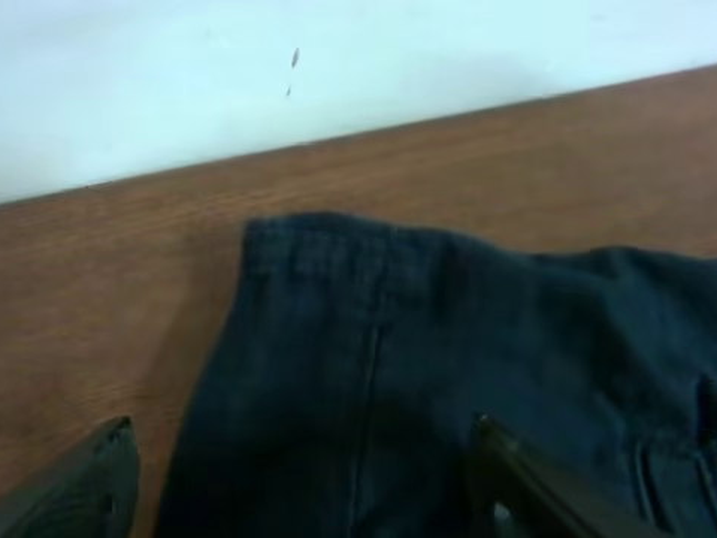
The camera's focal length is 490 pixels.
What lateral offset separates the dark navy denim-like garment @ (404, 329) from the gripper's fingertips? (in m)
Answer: 0.026 meters right
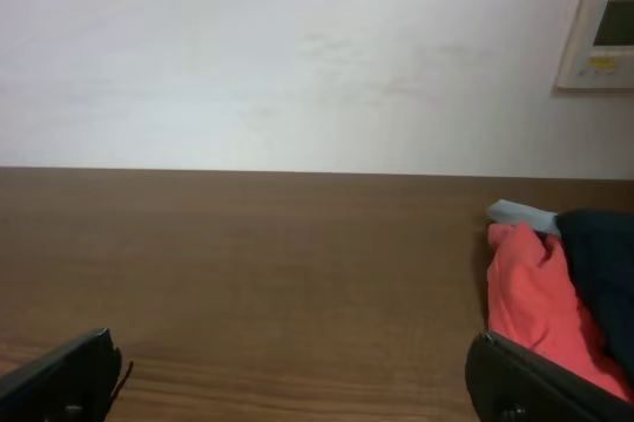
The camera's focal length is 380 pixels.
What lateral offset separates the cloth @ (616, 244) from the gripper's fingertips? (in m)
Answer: 0.290 meters right
